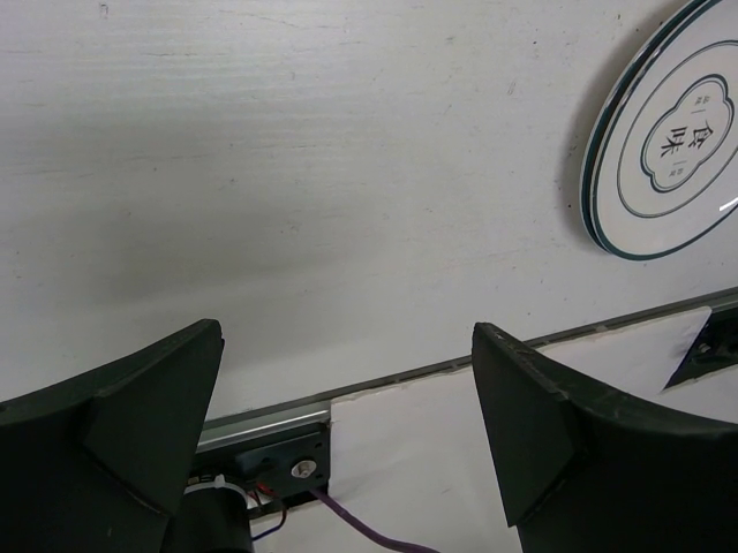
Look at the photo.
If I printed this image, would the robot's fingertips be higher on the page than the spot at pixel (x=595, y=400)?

yes

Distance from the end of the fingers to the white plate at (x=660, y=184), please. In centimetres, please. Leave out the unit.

29.8

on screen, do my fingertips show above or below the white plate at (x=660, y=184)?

below

